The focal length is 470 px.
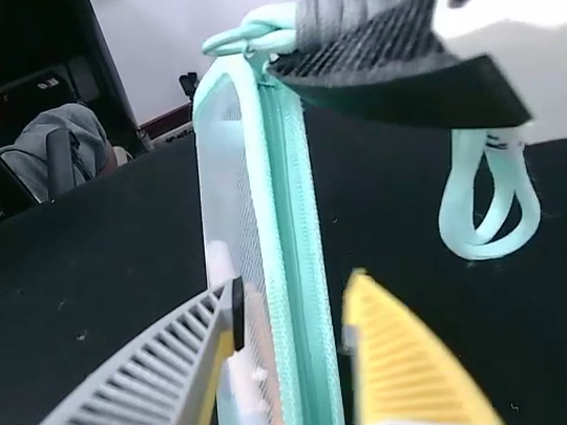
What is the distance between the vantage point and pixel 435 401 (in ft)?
0.283

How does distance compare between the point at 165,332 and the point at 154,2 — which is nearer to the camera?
the point at 165,332

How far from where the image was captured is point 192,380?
0.093 metres

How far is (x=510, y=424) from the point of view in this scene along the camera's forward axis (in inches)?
10.71

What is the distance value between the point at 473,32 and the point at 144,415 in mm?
91

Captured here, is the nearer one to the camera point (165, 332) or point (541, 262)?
point (165, 332)

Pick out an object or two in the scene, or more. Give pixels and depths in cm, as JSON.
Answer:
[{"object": "pouch", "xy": [280, 182], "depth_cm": 14.8}]

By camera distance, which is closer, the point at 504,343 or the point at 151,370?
the point at 151,370

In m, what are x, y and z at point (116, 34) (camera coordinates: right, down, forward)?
(-0.521, -0.555, 1.483)

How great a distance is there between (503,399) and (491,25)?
0.262 metres

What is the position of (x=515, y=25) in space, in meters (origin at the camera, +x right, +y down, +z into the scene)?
(0.040, -0.032, 0.084)

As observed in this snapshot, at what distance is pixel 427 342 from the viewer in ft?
0.331

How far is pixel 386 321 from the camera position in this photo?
11.0 cm

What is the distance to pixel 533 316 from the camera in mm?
318

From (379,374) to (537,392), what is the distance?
241mm

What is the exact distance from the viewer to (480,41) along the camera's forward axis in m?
0.089

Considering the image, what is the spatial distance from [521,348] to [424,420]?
0.260 metres

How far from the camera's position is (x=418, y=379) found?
0.301 feet
